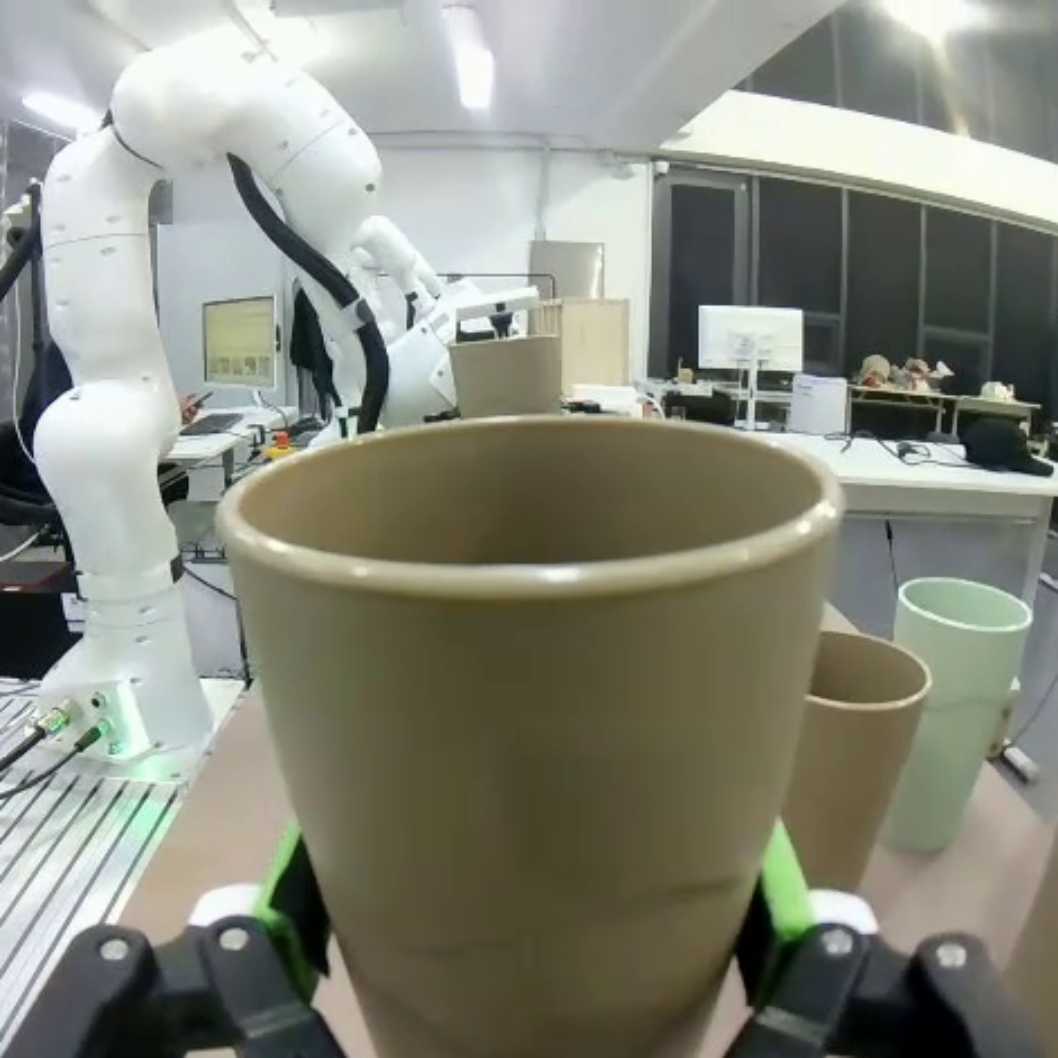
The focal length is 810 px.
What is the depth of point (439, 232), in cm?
567.9
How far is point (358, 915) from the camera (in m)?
0.094
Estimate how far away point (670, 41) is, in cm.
329.2
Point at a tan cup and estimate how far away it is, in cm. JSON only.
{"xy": [535, 825], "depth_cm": 7.7}
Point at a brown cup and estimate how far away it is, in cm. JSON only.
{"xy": [870, 683], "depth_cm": 36.3}
